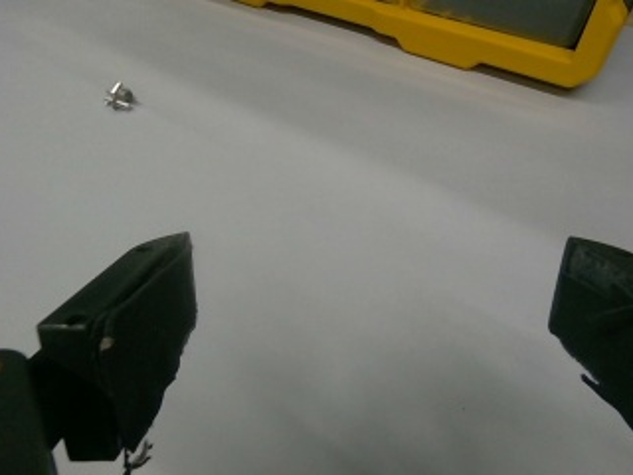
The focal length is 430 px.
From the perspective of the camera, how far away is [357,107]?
281 millimetres

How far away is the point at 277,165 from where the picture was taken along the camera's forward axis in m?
0.248

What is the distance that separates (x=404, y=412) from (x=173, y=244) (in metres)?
0.115

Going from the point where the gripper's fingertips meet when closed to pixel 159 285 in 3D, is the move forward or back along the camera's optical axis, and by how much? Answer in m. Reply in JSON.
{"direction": "back", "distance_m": 0.035}

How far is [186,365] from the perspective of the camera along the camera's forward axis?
0.174 metres

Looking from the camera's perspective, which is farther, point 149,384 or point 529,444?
point 529,444

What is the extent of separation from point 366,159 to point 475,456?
0.525 ft

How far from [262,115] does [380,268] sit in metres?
0.138

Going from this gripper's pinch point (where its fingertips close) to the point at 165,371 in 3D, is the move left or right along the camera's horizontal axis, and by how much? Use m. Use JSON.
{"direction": "left", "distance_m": 0.040}

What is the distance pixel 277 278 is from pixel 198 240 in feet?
0.153

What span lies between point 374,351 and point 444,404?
33 millimetres

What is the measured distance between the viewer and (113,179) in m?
0.245

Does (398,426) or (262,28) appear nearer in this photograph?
(398,426)

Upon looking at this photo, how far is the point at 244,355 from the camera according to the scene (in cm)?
17.6

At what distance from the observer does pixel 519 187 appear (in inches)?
9.07

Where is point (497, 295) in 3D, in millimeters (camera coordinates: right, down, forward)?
(80, 26, 188)

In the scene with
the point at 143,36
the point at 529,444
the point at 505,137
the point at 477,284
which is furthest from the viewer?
the point at 143,36

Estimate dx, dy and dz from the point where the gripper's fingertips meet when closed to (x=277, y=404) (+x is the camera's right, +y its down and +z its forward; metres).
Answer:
(-0.027, 0.057, 0.051)

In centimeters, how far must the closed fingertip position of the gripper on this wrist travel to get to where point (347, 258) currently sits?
9.3

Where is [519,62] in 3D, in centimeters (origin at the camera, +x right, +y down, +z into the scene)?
(13.3, -11.5, 27.6)

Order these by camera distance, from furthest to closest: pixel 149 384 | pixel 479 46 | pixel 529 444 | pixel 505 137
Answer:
pixel 479 46 → pixel 505 137 → pixel 529 444 → pixel 149 384

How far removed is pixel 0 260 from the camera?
210mm

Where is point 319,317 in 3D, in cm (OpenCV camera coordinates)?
(0.1, 3.4, 18.5)

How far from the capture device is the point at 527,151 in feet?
0.816

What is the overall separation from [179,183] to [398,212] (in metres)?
0.121

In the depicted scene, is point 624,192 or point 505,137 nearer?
point 624,192

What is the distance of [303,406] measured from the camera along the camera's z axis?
0.162 meters
